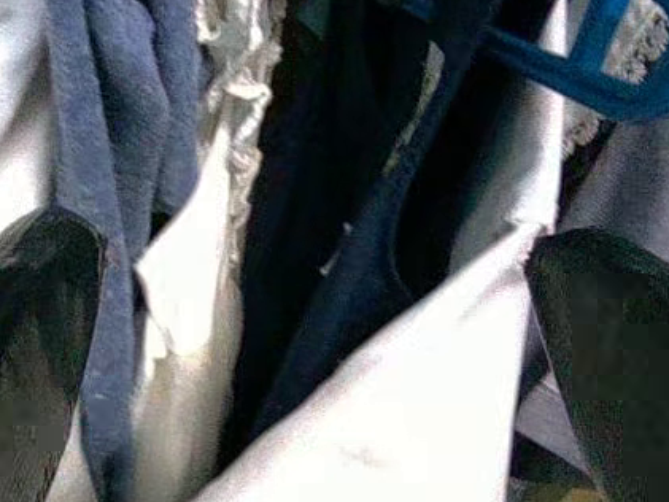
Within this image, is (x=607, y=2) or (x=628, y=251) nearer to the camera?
(x=628, y=251)

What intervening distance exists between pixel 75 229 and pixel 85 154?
10.9 cm

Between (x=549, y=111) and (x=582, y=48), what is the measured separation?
27 mm

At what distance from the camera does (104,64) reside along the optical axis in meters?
0.167

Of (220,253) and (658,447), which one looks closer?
(658,447)

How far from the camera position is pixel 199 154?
0.252 m

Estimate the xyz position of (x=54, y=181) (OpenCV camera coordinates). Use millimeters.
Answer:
(-93, -23, 205)

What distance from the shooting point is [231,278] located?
33.0cm

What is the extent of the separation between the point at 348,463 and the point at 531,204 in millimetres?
96

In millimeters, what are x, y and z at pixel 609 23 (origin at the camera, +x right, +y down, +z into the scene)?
(76, -64, 184)

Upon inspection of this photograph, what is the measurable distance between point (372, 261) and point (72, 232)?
0.536 ft

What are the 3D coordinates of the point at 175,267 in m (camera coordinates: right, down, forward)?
(-0.071, 0.007, 0.282)

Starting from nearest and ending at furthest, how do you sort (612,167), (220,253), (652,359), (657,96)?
1. (652,359)
2. (657,96)
3. (612,167)
4. (220,253)

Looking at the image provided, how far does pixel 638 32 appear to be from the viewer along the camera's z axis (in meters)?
0.220

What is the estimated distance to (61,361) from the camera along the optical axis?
0.271ft

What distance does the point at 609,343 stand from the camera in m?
0.087

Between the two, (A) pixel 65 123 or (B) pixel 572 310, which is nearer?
(B) pixel 572 310

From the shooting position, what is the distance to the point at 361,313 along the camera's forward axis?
0.248 metres

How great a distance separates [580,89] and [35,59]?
0.160 meters

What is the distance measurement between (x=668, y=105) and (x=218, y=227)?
18.4 centimetres

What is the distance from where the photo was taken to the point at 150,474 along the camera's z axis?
307 millimetres

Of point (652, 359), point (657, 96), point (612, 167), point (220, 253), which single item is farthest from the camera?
point (220, 253)

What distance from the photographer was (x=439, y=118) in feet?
0.728
